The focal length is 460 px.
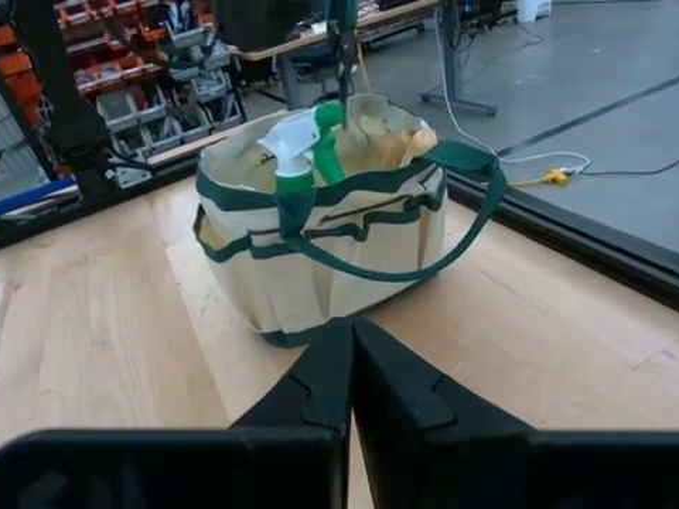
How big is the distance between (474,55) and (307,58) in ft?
6.505

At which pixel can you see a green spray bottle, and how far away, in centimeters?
[299, 153], 32.9 centimeters

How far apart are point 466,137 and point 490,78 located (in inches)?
44.80

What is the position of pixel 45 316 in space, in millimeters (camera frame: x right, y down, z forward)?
(-319, 67, 468)

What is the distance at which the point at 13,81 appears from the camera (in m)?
2.161

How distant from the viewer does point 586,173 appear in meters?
2.210

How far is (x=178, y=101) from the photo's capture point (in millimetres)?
2211

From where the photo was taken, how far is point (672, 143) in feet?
7.519

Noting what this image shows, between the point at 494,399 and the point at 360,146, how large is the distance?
0.749ft

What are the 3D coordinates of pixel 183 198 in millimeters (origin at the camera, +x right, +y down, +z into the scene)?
(-233, -83, 661)

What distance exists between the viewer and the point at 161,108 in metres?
2.121

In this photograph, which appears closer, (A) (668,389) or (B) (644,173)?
(A) (668,389)

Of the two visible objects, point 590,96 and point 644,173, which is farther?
point 590,96

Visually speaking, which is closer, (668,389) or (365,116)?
(668,389)

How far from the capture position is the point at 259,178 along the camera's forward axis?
391 millimetres

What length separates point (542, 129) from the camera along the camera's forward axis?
2.720 meters

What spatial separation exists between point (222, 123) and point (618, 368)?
89.21 inches

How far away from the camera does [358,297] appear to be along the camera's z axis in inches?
14.07
